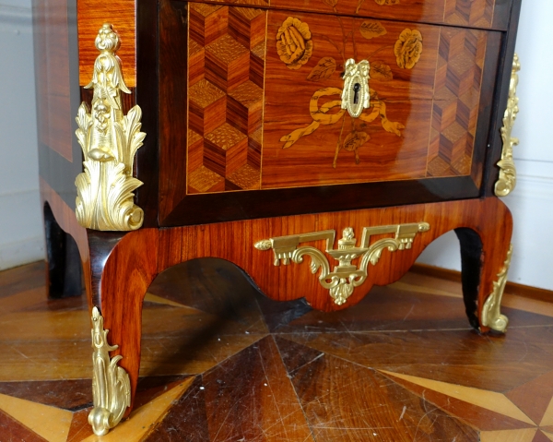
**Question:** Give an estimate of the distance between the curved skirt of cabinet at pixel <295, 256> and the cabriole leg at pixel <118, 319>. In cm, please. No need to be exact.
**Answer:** 22 cm

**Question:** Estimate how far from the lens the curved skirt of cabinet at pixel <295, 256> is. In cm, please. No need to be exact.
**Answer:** 101 cm

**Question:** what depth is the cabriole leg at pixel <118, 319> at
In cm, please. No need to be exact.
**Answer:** 91 cm

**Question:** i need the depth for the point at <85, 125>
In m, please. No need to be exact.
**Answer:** 0.89 m

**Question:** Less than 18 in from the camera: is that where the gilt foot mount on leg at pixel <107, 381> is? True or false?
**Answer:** false

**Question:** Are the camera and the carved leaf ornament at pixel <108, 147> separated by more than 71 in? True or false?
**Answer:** false

